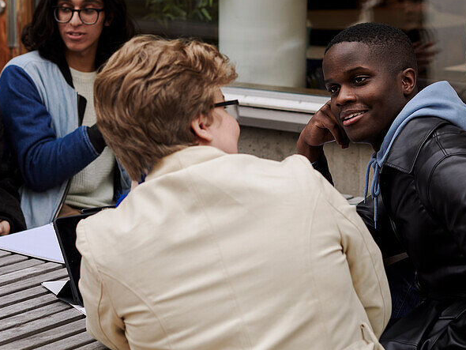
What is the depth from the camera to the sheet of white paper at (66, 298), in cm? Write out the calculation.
Opposite edges: (44, 281), (85, 314)
Physical span across the line of sight ≈ 14.0 cm
Span in the image = sqrt((85 - 44)^2 + (314 - 281)^2) = 53 px
Focal length ≈ 880 px
Depth = focal length * physical span / span in the image = 880 * 14.0 / 53 = 232.5 cm
